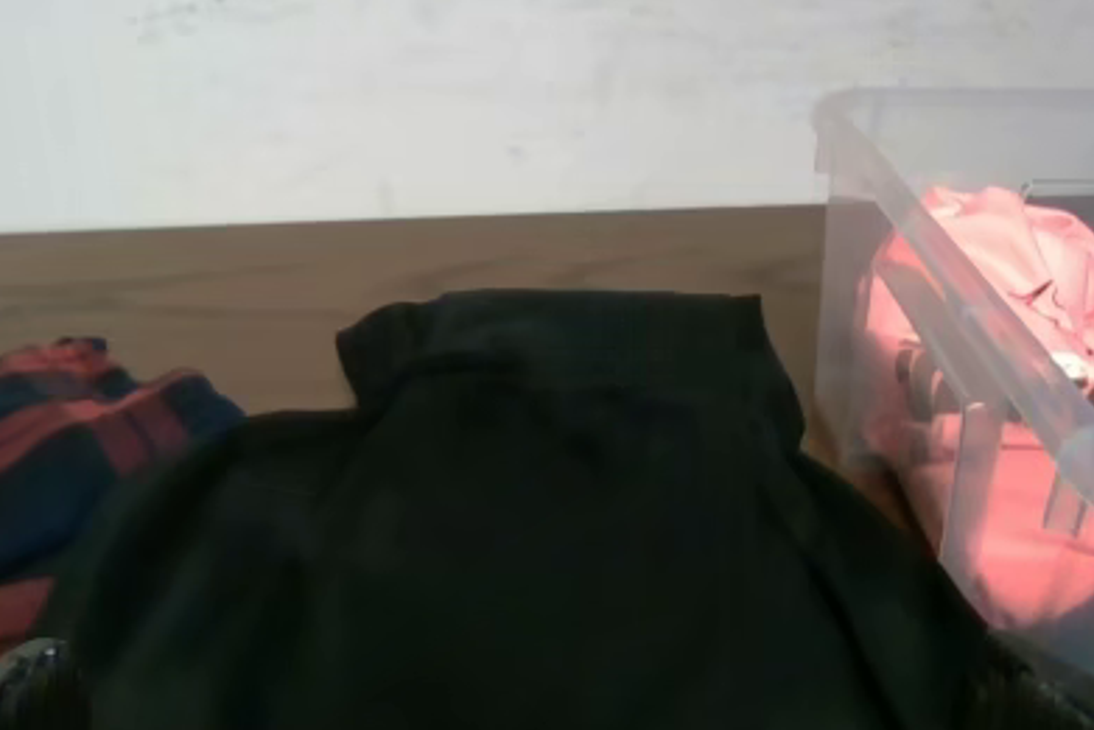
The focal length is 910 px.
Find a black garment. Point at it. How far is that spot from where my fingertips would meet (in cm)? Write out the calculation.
Where the fingertips would meet: at (492, 683), depth ≈ 9.5 cm
Black garment: at (491, 622), depth ≈ 25.2 cm
Forward = object depth − fingertip depth = 25.2 − 9.5 = 15.7 cm
Right of the fingertips ≈ -0.2 cm
Down from the fingertips ≈ 3.8 cm
Straight-line distance = √(forward² + right² + down²) = √(15.7² + (-0.2)² + 3.8²) = 16.2 cm
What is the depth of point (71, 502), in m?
0.30
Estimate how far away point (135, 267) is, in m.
0.56
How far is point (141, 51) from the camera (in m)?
0.55
